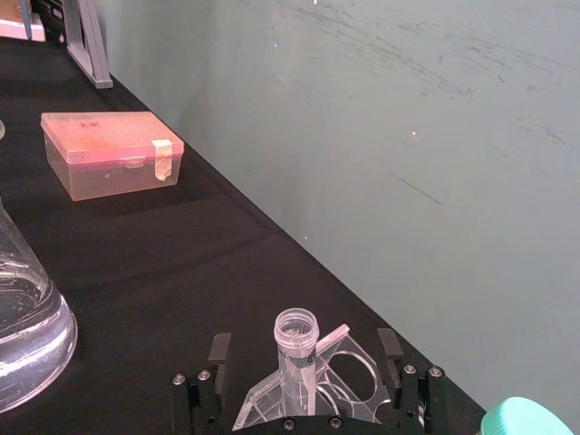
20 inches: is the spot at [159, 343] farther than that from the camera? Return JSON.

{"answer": false}

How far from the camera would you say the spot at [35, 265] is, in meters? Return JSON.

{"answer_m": 0.186}

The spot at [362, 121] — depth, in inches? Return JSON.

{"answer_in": 27.6}

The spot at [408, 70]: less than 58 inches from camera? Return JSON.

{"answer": true}

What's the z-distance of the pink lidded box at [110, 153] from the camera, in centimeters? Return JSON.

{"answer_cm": 33.8}

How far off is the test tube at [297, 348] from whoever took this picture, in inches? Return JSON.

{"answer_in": 5.6}

